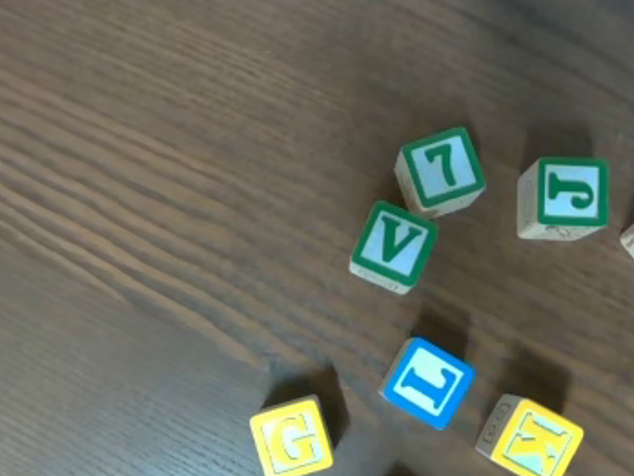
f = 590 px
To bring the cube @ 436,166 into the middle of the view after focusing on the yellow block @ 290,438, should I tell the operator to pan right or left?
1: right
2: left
1
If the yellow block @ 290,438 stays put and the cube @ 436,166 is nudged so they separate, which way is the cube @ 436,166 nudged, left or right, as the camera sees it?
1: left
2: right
2
